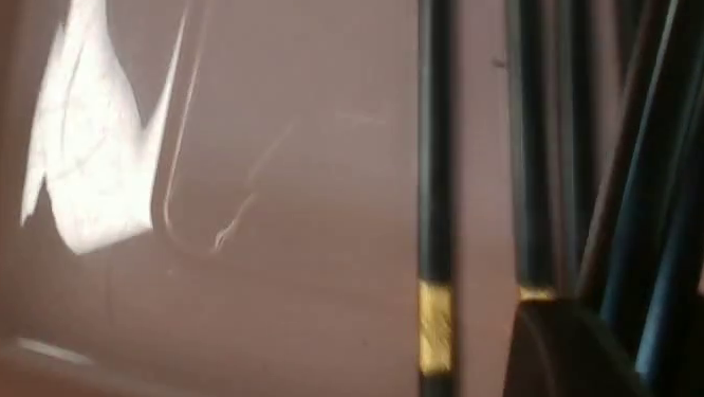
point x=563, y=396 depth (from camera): 9.8cm
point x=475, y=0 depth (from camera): 18.9cm
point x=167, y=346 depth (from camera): 20.9cm
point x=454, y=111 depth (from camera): 19.5cm
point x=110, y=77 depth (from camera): 19.2cm
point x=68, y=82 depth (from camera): 19.2cm
